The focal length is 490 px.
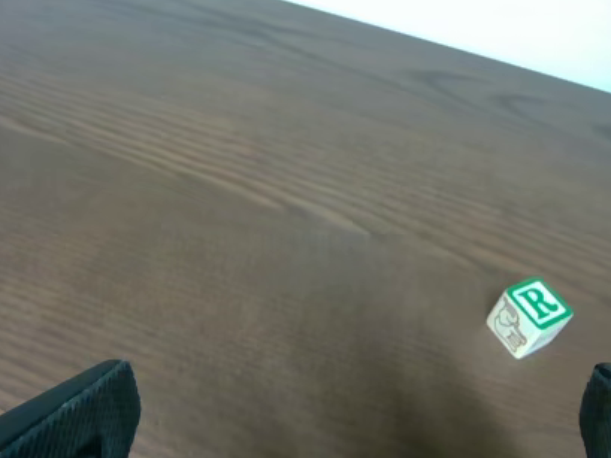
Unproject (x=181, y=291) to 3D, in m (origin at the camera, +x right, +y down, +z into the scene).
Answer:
(-0.069, 0.035, 0.281)

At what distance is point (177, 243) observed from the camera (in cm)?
30.5

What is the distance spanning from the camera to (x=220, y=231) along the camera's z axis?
315 mm

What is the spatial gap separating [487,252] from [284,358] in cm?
16.2

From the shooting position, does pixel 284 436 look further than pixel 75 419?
Yes

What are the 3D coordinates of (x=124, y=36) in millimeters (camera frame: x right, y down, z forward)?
(-172, -185, 477)

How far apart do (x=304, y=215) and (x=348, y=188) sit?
0.152 ft

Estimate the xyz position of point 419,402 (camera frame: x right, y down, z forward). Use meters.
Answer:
(0.059, 0.090, 0.248)

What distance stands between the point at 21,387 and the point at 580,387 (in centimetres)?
28.6

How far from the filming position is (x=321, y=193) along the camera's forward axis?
351mm

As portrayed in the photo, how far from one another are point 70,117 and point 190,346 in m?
0.221

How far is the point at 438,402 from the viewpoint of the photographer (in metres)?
0.249

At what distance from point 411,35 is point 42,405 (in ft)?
1.927

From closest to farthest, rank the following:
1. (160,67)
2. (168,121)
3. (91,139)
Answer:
(91,139) < (168,121) < (160,67)

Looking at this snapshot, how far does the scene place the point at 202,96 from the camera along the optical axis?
1.374 ft

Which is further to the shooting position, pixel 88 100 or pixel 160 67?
pixel 160 67

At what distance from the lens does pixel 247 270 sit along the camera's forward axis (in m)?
0.296

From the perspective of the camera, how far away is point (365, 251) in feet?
1.039

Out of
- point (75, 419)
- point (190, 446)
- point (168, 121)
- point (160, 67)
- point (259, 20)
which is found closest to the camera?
point (75, 419)

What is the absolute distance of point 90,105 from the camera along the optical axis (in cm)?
39.3

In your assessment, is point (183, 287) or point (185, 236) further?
point (185, 236)

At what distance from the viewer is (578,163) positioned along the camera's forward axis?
0.420 m

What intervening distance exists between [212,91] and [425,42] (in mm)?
281
